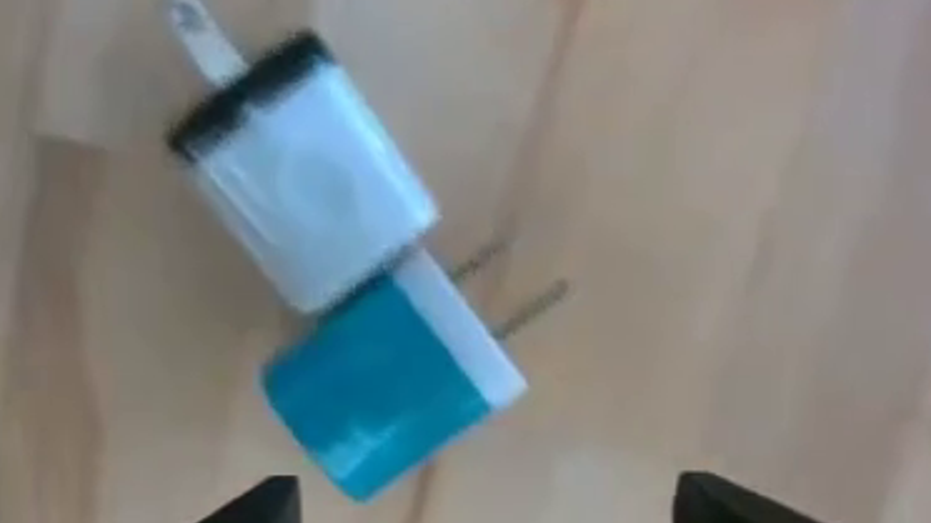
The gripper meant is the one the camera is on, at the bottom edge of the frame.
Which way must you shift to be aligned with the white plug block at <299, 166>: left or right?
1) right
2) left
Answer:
2)
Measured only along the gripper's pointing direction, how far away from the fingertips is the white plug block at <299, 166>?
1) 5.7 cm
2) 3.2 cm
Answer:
2)
